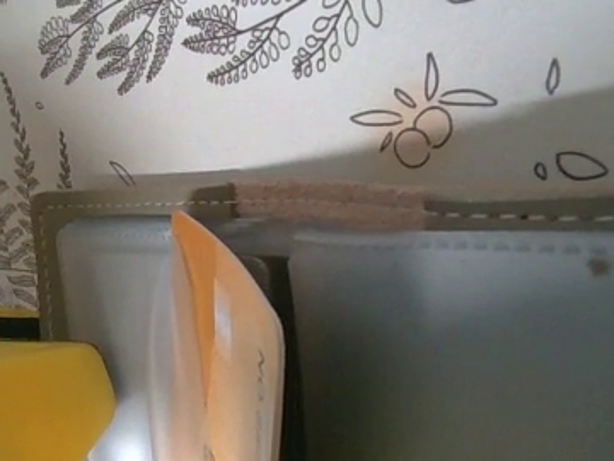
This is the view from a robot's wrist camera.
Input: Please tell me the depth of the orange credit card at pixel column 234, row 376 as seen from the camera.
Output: 9.6 cm
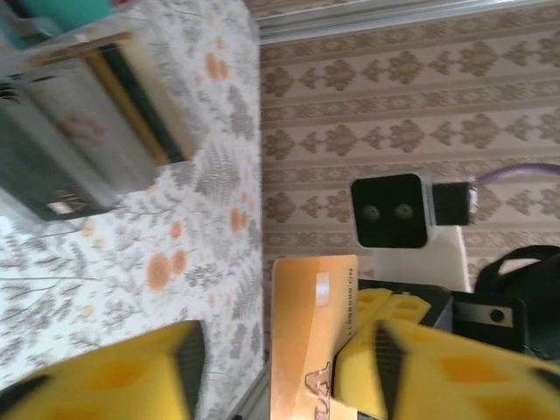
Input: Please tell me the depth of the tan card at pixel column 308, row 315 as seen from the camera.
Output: 10.1 cm
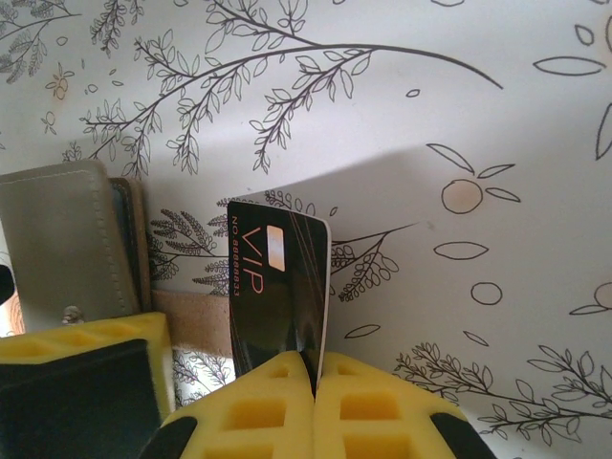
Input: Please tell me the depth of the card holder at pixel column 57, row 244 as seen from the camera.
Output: 12.6 cm
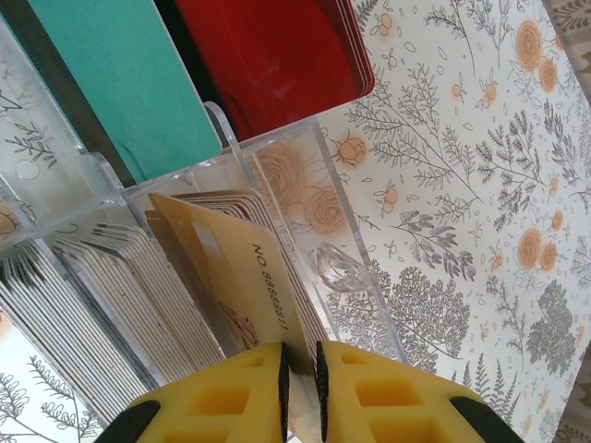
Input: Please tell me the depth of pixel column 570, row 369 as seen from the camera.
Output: 42.7 cm
